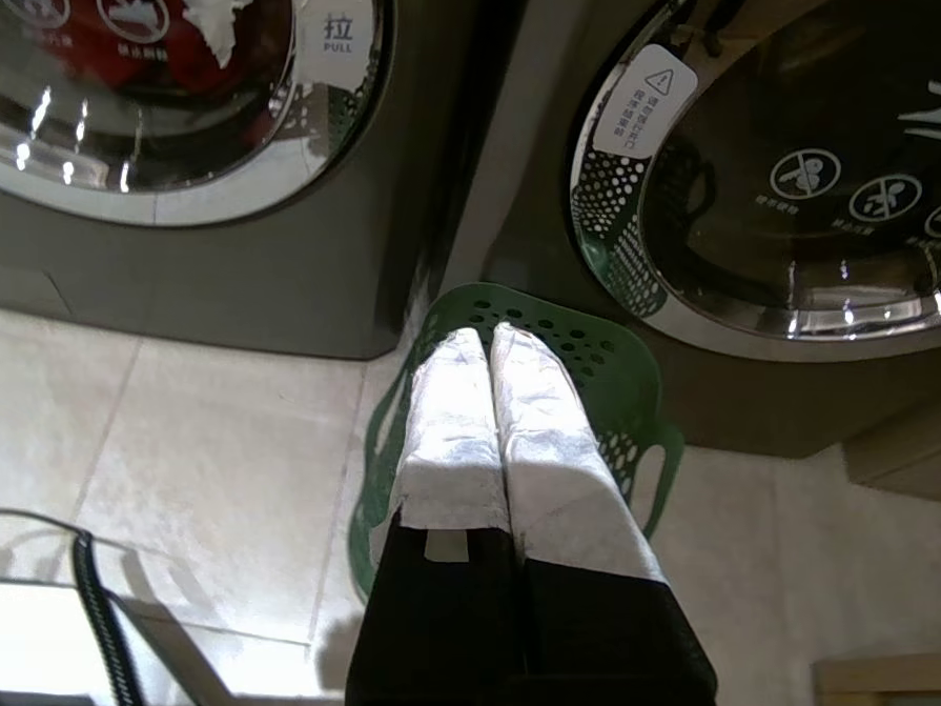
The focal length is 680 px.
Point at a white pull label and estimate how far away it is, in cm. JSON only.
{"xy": [655, 87], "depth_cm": 50.6}
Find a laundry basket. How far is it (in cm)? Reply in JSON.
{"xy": [604, 354], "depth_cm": 81.9}
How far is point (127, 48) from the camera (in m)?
0.58
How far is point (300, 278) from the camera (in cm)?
85.4
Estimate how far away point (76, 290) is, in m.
0.92
